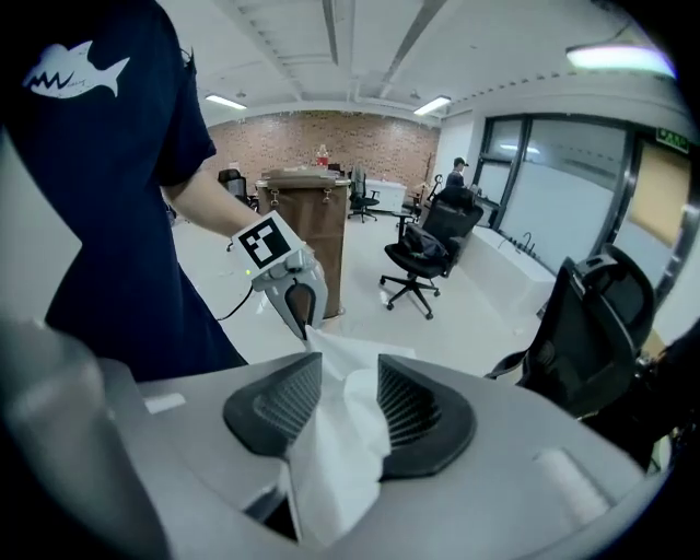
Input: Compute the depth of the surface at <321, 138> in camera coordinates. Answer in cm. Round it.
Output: 317 cm
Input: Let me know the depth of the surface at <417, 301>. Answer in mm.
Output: 1619 mm
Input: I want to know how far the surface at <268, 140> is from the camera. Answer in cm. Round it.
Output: 307 cm
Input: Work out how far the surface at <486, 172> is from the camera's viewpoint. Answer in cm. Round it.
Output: 231 cm
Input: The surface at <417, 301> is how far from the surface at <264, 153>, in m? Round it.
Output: 4.58 m
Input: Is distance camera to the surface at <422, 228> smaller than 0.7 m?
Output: No
